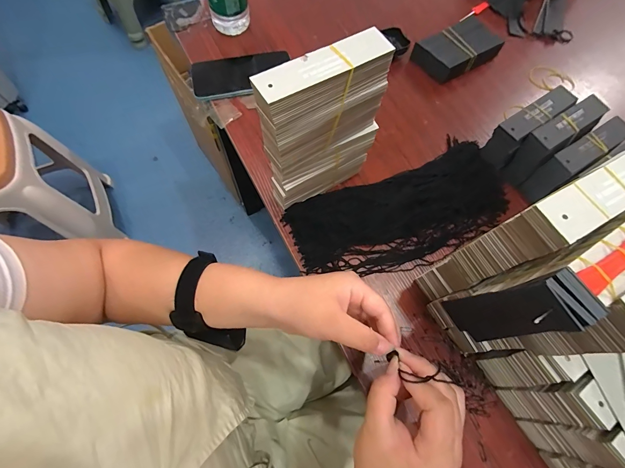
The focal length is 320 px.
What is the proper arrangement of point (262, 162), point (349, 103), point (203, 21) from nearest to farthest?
point (349, 103) → point (262, 162) → point (203, 21)

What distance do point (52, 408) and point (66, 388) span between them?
1.2 centimetres

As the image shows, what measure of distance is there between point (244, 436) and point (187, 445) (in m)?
0.122

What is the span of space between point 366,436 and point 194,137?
1285 millimetres

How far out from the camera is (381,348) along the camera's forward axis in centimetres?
27.6

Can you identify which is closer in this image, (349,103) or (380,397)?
(380,397)

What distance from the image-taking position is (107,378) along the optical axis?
0.669ft

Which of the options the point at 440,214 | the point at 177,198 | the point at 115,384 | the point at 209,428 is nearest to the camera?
the point at 115,384

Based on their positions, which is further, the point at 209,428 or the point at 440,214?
the point at 440,214

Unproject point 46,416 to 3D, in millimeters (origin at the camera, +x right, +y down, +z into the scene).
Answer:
(-139, 96, 169)

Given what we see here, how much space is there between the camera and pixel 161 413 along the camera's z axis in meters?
0.218

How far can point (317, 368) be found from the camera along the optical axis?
19.51 inches

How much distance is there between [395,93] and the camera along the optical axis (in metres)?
0.525

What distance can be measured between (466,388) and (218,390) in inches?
10.84

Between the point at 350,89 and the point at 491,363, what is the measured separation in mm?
326

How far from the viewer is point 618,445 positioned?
0.844 feet

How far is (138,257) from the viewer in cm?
33.5

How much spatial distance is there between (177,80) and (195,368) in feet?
2.776

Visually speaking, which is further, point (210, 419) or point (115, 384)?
point (210, 419)

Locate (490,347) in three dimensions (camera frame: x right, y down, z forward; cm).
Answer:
(18.4, 11.7, 33.2)

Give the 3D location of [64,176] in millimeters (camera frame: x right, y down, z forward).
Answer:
(-911, -210, 1182)

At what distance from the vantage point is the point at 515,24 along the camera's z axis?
60.2cm

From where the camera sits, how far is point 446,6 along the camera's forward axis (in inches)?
25.67
